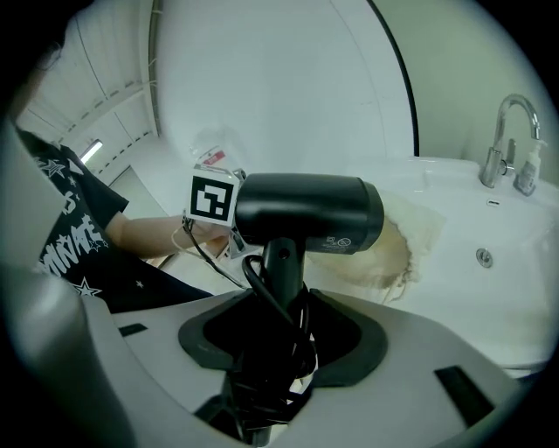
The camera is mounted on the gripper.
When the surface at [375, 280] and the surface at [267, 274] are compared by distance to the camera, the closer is the surface at [267, 274].
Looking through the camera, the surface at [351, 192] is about 3.9 inches away.
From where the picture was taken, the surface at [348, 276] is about 8.5 inches away.
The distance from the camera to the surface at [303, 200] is 3.9 inches.
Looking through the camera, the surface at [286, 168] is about 29.3 inches away.
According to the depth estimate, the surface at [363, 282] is 7.8 inches from the camera.
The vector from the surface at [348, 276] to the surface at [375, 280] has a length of 1.9 inches.
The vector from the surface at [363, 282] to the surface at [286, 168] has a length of 27.7 inches.
